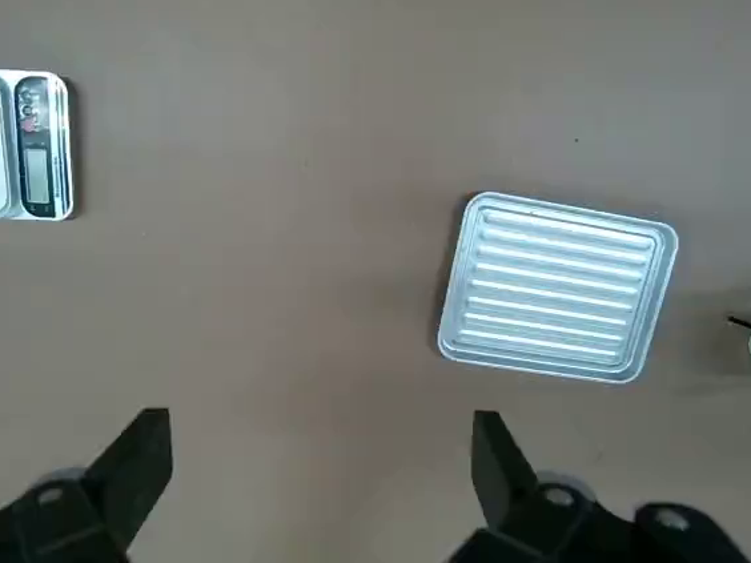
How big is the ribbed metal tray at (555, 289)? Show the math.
Real size ≈ 25.4 cm
Edge pixels: (452, 272), (658, 309)
Apparent size = √((658 - 452)² + (309 - 272)²) = 209 px
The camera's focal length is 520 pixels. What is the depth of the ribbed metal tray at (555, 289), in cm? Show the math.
Distance from the camera = focal length · real size / apparent size = 520 · 25.4 / 209 = 63.2 cm
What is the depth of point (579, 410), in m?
0.637
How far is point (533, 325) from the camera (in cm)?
60.9
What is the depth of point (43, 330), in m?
0.573
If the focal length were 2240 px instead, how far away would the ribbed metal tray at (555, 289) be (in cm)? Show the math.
Distance from the camera = focal length · real size / apparent size = 2240 · 25.4 / 209 = 272.2 cm
